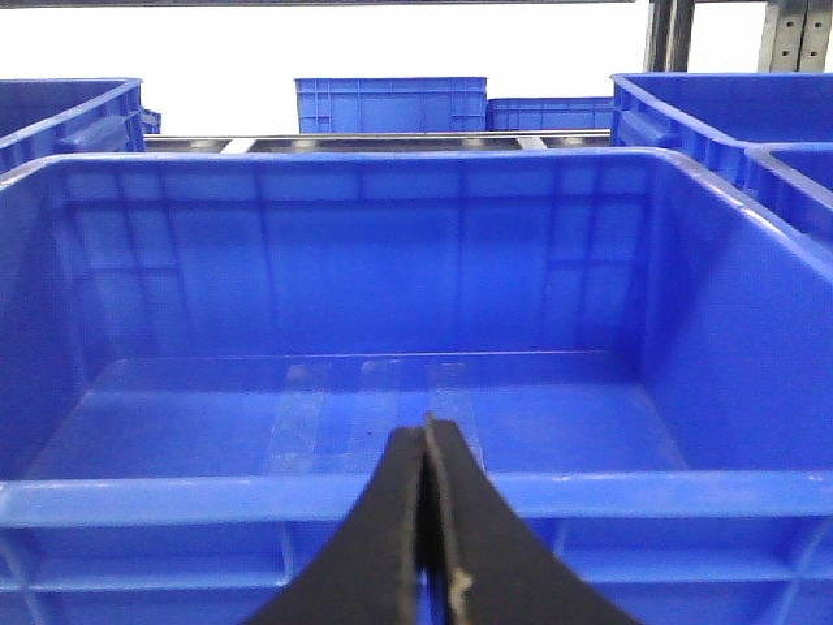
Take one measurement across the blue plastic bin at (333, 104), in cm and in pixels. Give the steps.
Actual size: about 36.8 cm
Opposite edges: (298, 106), (486, 104)
Size in the image = sqrt((486 - 298)^2 + (106 - 104)^2) = 188 px
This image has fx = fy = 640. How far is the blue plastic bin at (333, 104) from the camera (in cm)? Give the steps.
Depth = focal length * actual size / size in the image = 640 * 36.8 / 188 = 125.3 cm
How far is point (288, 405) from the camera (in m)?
0.439
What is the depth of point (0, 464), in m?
0.355
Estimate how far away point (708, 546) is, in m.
0.191
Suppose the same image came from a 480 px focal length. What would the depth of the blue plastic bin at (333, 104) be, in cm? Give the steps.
Depth = focal length * actual size / size in the image = 480 * 36.8 / 188 = 94.0 cm
